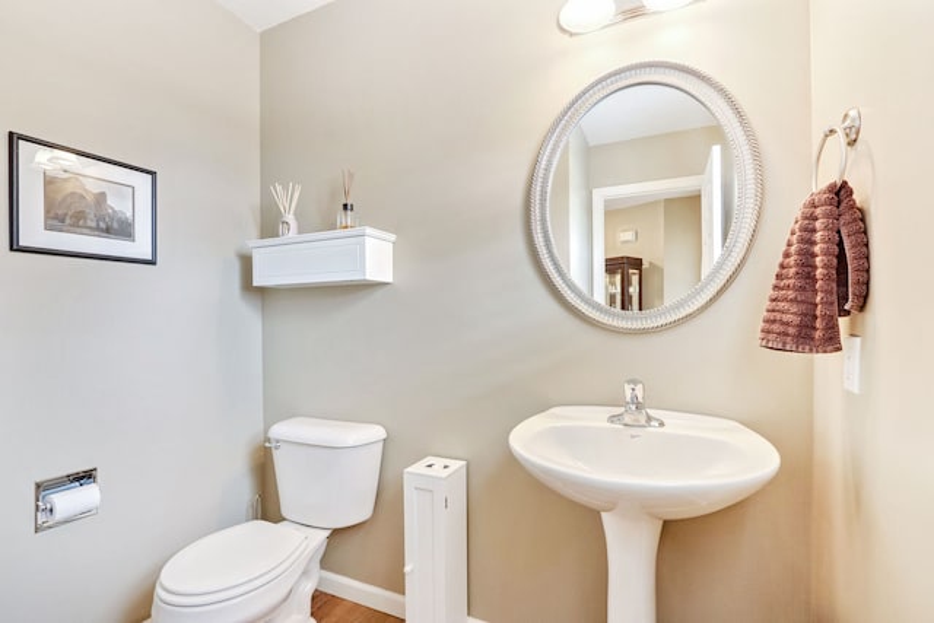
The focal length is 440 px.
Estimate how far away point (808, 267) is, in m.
0.95
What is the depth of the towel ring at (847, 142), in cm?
95.6
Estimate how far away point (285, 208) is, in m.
1.98
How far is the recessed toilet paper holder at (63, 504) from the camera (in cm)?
142.0
